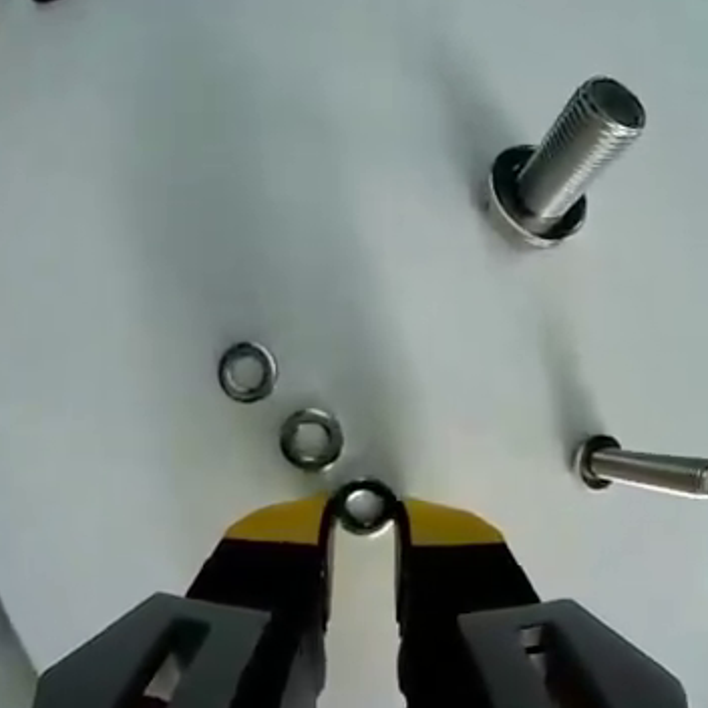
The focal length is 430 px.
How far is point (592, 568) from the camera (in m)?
0.12
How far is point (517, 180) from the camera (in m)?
0.13
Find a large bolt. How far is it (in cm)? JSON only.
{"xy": [540, 186], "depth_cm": 11.4}
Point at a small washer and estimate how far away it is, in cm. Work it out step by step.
Pixel: (306, 423)
Endpoints: (280, 440), (342, 440)
Span in pixels = 342 - 280 = 62 px
Actual span ~ 2.0 cm
Depth = focal length * actual span / span in pixels = 430 * 2.0 / 62 = 13.9 cm
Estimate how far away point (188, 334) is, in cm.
13.8
